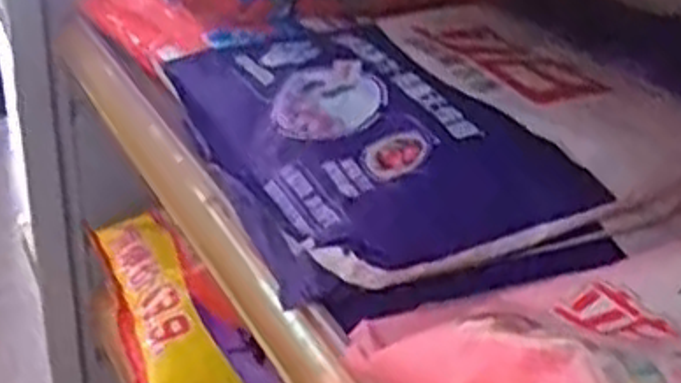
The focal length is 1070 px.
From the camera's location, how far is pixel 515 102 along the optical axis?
57.4 cm

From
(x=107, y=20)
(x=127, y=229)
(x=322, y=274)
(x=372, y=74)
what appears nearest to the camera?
(x=322, y=274)

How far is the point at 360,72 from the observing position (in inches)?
24.03

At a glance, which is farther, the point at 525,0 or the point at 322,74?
the point at 525,0

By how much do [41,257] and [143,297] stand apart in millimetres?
418

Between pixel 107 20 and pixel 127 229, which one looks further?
pixel 127 229

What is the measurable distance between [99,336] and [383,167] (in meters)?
0.703

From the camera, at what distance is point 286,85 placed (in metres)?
0.623

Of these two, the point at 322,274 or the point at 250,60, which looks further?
the point at 250,60

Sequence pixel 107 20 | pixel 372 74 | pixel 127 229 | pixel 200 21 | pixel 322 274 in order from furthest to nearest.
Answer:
pixel 127 229 > pixel 107 20 > pixel 200 21 > pixel 372 74 > pixel 322 274

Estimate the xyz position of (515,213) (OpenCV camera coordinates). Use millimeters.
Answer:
(85, 11, 518)

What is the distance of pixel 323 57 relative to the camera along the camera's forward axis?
2.085ft

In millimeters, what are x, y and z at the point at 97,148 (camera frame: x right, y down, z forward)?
(-247, -43, 1086)

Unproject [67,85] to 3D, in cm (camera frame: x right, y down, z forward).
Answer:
(-26.6, -10.3, 104.7)

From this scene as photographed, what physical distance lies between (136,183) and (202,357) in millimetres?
304

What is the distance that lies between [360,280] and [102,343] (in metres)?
0.714

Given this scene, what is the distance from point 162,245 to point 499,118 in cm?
48.9

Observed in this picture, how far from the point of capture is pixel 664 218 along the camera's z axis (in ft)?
1.905

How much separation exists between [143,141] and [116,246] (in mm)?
119

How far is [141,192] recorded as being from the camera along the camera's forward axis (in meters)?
1.133

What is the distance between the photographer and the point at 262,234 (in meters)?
0.562

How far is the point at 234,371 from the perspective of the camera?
88.0cm

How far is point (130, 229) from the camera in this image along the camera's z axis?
1.026 m
